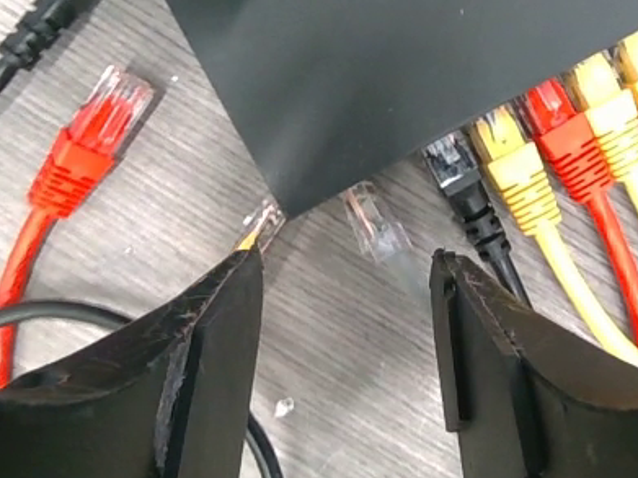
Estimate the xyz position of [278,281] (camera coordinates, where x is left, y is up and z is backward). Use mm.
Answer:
(11, -12, -180)

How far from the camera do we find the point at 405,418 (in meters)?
0.185

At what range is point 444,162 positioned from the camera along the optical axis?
6.21 inches

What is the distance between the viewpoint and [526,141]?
15.8cm

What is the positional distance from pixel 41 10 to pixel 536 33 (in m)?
0.122

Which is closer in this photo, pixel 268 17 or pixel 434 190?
pixel 268 17

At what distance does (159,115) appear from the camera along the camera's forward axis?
175mm

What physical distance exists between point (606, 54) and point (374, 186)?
69 millimetres

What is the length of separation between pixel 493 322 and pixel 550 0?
0.285ft

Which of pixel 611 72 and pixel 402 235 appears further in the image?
pixel 402 235

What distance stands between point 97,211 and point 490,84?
4.33 inches

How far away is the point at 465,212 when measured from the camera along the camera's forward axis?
0.533 ft

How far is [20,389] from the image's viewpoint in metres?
0.073

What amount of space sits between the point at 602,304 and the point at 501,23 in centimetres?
8.6

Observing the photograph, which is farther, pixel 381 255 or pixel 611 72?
pixel 381 255

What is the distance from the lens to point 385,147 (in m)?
0.150

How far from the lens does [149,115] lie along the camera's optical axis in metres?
0.175

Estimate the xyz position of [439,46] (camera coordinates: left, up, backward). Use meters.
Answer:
(-0.028, 0.045, -0.146)

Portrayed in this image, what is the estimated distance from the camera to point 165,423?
81 millimetres

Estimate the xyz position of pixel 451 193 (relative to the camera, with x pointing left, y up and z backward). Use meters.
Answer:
(-0.034, 0.012, -0.161)

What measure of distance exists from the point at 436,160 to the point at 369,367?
2.47 inches
